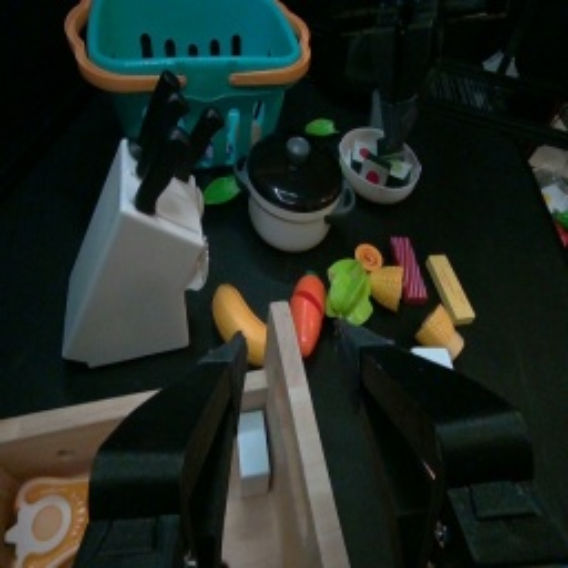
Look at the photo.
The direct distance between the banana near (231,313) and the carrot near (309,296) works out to 3.1 in.
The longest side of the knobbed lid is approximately 4.1 in.
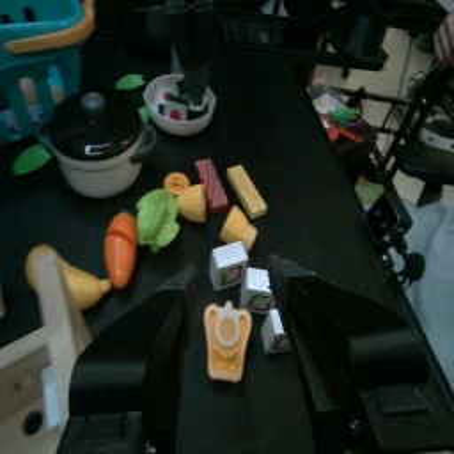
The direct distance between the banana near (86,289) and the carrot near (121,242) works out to 2.1 in.
